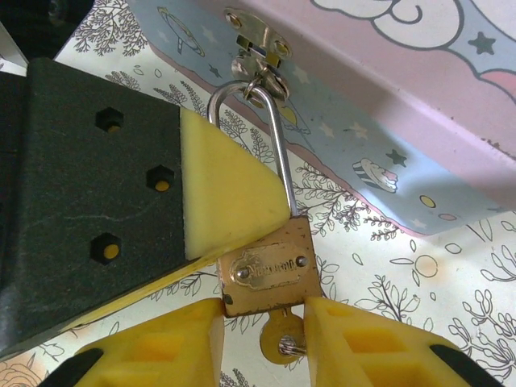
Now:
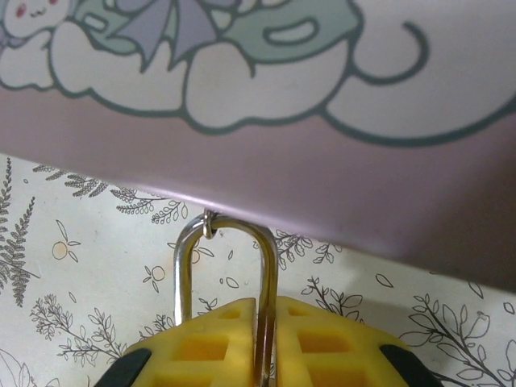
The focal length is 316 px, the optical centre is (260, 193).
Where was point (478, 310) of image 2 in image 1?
[414, 294]
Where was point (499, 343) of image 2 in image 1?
[421, 317]
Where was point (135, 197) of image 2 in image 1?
hidden
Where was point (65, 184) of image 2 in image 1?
hidden
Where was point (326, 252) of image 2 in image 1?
[321, 228]
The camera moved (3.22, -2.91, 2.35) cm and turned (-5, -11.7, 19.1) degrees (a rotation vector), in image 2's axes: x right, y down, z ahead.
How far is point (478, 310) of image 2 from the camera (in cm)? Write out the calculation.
In image 1: (414, 294)
Lens distortion: small
With the camera's turn undone = (414, 294) rotated by (5, 11.7, -19.1) degrees = (524, 203)
Parallax in y = 203 - 310 = -107 px
Pixels from centre = 203 - 193 = 10 px
Depth = (focal length * move down - pixels from centre * move ahead) / parallax = (316 * (-2.91) - 10 * 2.35) / (-107) = (-919.56 - 23.5) / (-107) = -943.06 / (-107) = 8.8 cm
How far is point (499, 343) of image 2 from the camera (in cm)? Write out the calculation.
In image 1: (421, 317)
Lens distortion: small
With the camera's turn undone = (421, 317) rotated by (5, 11.7, -19.1) degrees = (540, 225)
Parallax in y = 225 - 343 = -118 px
Pixels from centre = 225 - 193 = 32 px
Depth = (focal length * move down - pixels from centre * move ahead) / parallax = (316 * (-2.91) - 32 * 2.35) / (-118) = (-919.56 - 75.2) / (-118) = -994.76 / (-118) = 8.4 cm
